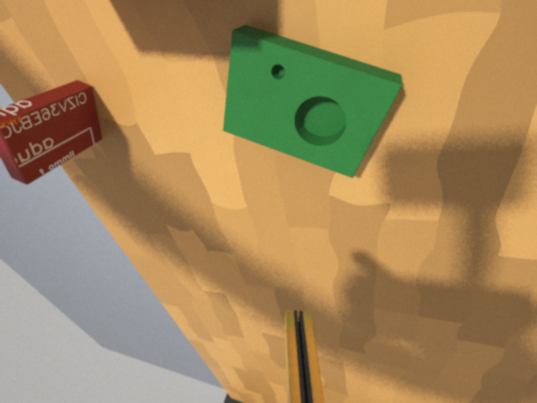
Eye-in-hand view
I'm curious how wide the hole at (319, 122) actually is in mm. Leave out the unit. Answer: 24
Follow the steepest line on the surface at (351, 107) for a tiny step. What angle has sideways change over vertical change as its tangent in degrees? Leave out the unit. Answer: 90
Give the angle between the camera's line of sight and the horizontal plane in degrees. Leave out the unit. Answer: 46
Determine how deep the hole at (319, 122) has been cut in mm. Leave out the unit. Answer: 10
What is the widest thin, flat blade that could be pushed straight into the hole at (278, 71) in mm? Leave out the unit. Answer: 6
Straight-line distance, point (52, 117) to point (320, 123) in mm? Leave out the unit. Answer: 150
